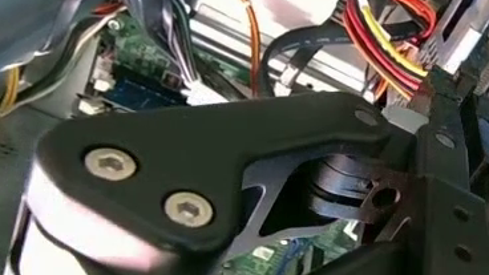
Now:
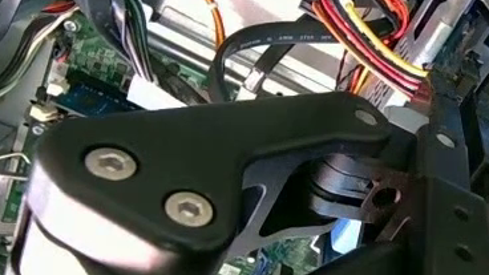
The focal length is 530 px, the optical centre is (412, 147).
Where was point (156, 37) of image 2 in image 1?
[195, 34]
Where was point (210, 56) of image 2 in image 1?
[245, 52]
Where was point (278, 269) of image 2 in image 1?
[310, 250]
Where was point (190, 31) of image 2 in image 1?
[226, 27]
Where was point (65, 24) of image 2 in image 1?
[109, 23]
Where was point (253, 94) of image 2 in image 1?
[287, 89]
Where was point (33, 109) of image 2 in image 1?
[82, 103]
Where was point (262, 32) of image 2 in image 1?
[303, 37]
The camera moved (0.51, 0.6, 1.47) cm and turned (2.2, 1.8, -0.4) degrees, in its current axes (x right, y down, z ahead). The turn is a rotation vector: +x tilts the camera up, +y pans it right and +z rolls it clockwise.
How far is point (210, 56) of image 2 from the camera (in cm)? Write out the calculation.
Match in image 1: (245, 52)
Lens distortion: small
Without the rotation = (245, 52) rotated by (-2.2, -1.8, 0.4) degrees = (228, 71)
Parallax in x = 228 − 210 = 18 px
Pixels from centre = 228 − 412 = -184 px
Depth = (focal length × move right − pixels from centre × move ahead) / parallax = (530 × 0.51 − (-184) × 1.47) / 18 = (270.3 − (-270.48)) / 18 = 540.78 / 18 = 30.0 cm
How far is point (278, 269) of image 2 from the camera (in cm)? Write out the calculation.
Match in image 1: (310, 250)
Lens distortion: small
Without the rotation = (310, 250) rotated by (-2.2, -1.8, 0.4) degrees = (291, 271)
Parallax in x = 291 − 278 = 13 px
Pixels from centre = 291 − 412 = -121 px
Depth = (focal length × move right − pixels from centre × move ahead) / parallax = (530 × 0.51 − (-121) × 1.47) / 13 = (270.3 − (-177.87)) / 13 = 448.17 / 13 = 34.5 cm
